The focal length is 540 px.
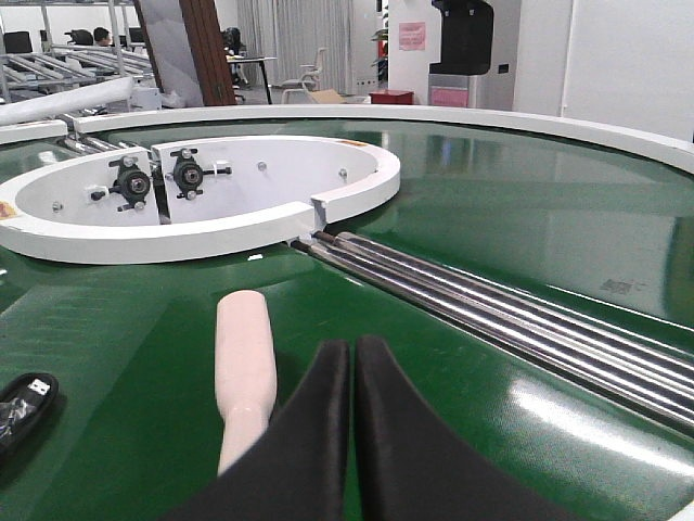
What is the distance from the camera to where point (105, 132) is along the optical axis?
4.913ft

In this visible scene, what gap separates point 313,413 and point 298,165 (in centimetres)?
107.9

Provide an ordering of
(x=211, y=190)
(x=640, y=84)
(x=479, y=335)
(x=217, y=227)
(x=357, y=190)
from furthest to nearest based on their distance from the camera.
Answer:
(x=640, y=84)
(x=211, y=190)
(x=357, y=190)
(x=217, y=227)
(x=479, y=335)

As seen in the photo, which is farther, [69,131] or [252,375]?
[69,131]

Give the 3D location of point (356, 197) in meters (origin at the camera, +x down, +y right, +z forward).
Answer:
(-0.063, 0.011, 0.744)

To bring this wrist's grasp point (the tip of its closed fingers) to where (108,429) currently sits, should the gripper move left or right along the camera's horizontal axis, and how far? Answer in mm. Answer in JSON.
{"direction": "left", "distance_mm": 164}

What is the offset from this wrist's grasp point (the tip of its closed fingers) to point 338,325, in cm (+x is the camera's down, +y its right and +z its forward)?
(4.6, -0.9, 37.0)

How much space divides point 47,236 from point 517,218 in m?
0.600

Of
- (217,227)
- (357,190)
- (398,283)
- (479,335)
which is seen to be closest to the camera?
(479,335)

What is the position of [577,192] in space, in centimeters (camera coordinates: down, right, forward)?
(-7.9, 36.5, 85.9)

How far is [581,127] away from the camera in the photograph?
1225 millimetres

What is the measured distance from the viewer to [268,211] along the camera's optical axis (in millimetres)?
678

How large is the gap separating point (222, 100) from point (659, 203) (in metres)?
1.679

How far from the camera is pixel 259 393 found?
0.304 metres

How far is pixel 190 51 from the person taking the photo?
1.999 meters

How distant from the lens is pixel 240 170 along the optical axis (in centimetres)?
116.0

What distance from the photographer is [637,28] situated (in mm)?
3082

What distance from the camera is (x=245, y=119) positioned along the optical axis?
1687 millimetres

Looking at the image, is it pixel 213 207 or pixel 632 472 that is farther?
pixel 213 207

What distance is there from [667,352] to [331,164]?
0.768 meters

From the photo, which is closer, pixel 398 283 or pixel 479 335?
pixel 479 335

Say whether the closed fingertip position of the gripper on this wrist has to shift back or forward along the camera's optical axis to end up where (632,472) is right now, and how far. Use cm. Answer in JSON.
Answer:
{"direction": "forward", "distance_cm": 19.8}

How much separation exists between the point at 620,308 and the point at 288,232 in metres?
0.375

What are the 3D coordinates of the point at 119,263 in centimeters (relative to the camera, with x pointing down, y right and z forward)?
(2.4, -26.3, 61.9)

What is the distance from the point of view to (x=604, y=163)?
3.352 feet

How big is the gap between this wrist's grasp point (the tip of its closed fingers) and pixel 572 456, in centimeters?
27.2

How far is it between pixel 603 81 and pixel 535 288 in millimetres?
3232
